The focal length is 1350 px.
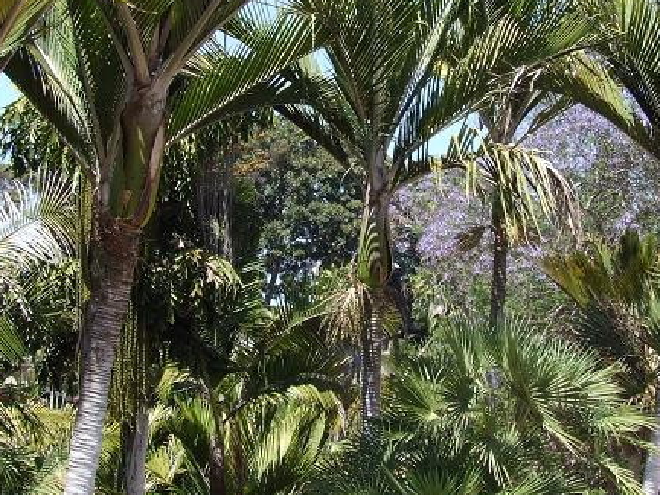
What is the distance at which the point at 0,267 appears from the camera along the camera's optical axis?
11082mm

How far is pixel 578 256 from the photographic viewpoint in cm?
1483

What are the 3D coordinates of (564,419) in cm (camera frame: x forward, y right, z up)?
(1184, 202, -147)

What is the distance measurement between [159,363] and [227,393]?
1.84m

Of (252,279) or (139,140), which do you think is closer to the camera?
(139,140)

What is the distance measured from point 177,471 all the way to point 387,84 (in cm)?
906

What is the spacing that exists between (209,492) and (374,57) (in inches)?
330

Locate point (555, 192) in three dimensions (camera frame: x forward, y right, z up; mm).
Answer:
(11780, 1957, 481)

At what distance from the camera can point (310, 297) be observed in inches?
965

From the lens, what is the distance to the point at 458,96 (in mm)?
12032

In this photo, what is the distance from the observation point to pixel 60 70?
993 cm

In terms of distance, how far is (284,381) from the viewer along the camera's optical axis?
55.7ft

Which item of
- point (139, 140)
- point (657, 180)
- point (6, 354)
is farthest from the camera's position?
point (657, 180)

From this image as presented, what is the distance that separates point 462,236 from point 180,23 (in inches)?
218

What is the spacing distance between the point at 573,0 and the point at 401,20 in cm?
237

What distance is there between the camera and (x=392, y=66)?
38.3 feet

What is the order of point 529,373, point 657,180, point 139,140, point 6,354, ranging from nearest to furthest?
point 139,140, point 529,373, point 6,354, point 657,180

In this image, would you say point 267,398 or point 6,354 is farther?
point 267,398

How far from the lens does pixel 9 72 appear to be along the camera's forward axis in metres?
9.50

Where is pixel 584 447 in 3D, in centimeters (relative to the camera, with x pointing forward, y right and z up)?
(1198, 221, -172)

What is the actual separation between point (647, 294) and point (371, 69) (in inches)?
205

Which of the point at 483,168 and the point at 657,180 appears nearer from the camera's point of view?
the point at 483,168

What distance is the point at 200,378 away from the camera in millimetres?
15946
